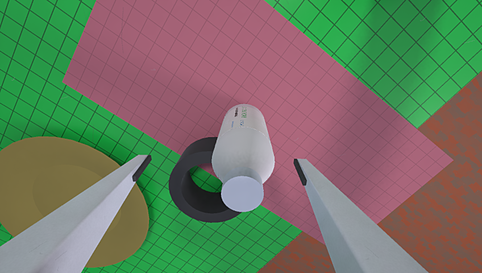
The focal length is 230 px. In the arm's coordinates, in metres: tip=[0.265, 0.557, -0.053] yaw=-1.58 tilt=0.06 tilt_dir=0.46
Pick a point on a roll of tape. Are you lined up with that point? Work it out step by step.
Roll of tape: at (192, 193)
Spot straight below the gripper: (224, 149)
Gap right in the image ≈ -0.054 m
Gap up in the image ≈ -0.114 m
Image right, in the arm's axes = (cos(yaw), sin(yaw)) = (cos(-1.58), sin(-1.58)) = (-0.009, -1.000)
Image up, in the arm's axes = (-sin(yaw), cos(yaw)) = (1.000, -0.009)
Move = gap right × image right + gap up × image up = -0.054 × (-0.009, -1.000) + (-0.114) × (1.000, -0.009) = (-0.114, 0.055) m
New position = tip + move = (0.265, 0.557) + (-0.114, 0.055) = (0.151, 0.612) m
Length of the move = √((-0.114)² + 0.055²) = 0.127 m
Lined up (within 0.02 m)? 0.127 ≥ 0.02, so no
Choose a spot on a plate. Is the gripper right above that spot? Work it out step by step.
Plate: at (58, 180)
Spot straight below the gripper: (224, 149)
Gap right in the image ≈ -0.261 m
Gap up in the image ≈ -0.114 m
Image right, in the arm's axes = (cos(yaw), sin(yaw)) = (cos(-1.58), sin(-1.58)) = (-0.009, -1.000)
Image up, in the arm's axes = (-sin(yaw), cos(yaw)) = (1.000, -0.009)
Move = gap right × image right + gap up × image up = -0.261 × (-0.009, -1.000) + (-0.114) × (1.000, -0.009) = (-0.112, 0.262) m
New position = tip + move = (0.265, 0.557) + (-0.112, 0.262) = (0.153, 0.819) m
Length of the move = √((-0.112)² + 0.262²) = 0.285 m
Lined up (within 0.02 m)? 0.285 ≥ 0.02, so no
